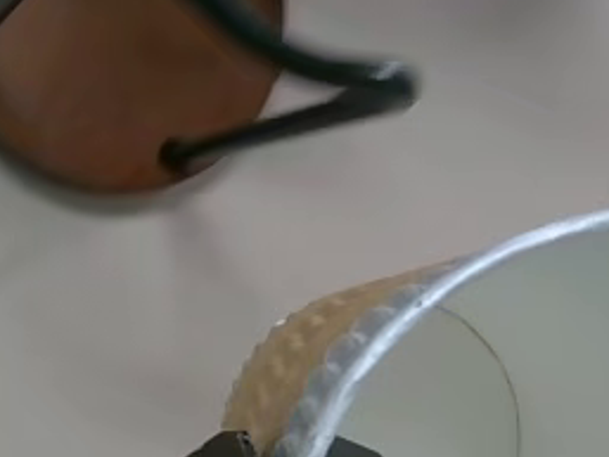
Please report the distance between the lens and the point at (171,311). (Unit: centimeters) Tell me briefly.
27.8 cm or so.

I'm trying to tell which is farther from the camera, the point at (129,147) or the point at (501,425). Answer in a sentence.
The point at (129,147), it's more distant.

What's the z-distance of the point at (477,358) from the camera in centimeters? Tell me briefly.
Roughly 15.0 cm from the viewpoint.

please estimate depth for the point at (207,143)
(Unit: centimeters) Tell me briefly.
Close to 24.3 cm.

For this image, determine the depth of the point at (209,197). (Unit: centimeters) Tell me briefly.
About 28.6 cm.

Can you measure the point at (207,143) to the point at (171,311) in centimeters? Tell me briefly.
About 6.0 cm.

